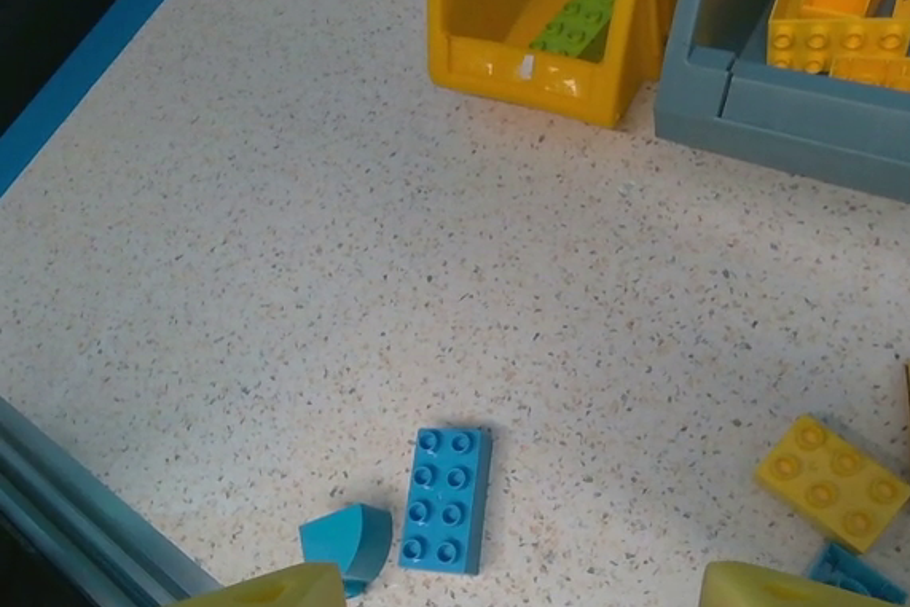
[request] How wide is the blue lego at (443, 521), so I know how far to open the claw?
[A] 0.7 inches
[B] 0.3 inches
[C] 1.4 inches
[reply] C
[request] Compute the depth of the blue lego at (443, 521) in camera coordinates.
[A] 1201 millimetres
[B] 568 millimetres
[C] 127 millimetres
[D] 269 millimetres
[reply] D
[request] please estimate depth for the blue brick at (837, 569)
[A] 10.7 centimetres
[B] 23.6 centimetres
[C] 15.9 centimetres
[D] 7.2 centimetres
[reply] B
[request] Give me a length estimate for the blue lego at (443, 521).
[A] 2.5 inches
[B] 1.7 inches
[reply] A
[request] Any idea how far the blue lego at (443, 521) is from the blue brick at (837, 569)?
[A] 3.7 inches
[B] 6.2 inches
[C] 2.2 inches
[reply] B
